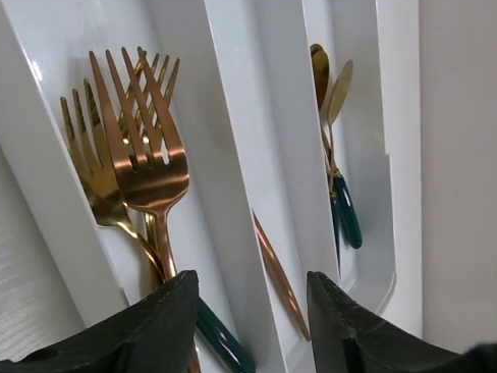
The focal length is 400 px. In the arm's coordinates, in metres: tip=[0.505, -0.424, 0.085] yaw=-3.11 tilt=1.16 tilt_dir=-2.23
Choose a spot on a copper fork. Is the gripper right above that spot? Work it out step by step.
Copper fork: pixel (153, 184)
Going straight down, the gripper lands at: (161, 266)
Gap right in the picture ≈ -0.016 m
Gap up in the picture ≈ 0.036 m
Picture right, in the arm's axes = (cos(yaw), sin(yaw)) = (cos(-3.11), sin(-3.11)) = (-1.000, -0.032)
Picture up, in the arm's axes = (-sin(yaw), cos(yaw)) = (0.032, -1.000)
Move = gap right · picture right + gap up · picture up = -0.016 · (-1.000, -0.032) + 0.036 · (0.032, -1.000) = (0.017, -0.035) m
Goal = tip + move = (0.505, -0.424) + (0.017, -0.035) = (0.522, -0.459) m
Distance to move = √(0.017² + (-0.035)²) = 0.039 m
Lined up (within 0.02 m)? 0.039 ≥ 0.02, so no
